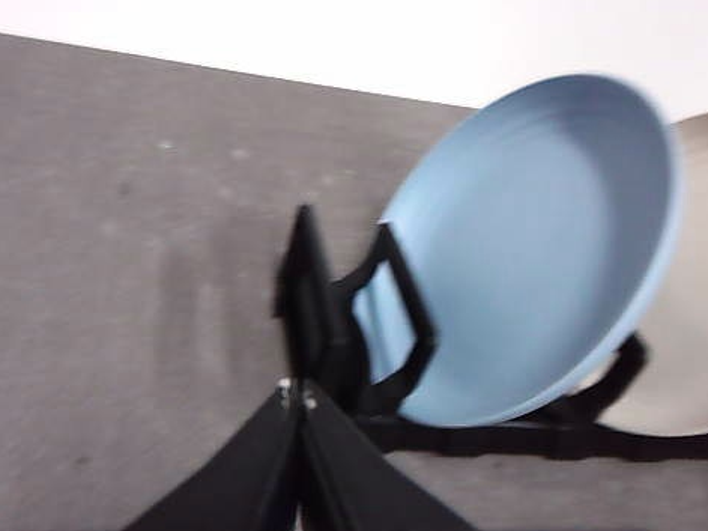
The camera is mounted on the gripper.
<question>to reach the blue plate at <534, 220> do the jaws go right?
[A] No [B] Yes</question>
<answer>[B] Yes</answer>
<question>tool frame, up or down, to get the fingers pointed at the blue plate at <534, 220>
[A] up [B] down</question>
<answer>[B] down</answer>
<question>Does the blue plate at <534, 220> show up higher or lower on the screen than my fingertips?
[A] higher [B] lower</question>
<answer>[A] higher</answer>
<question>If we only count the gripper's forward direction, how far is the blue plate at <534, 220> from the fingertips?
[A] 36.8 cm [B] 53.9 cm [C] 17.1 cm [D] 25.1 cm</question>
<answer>[D] 25.1 cm</answer>
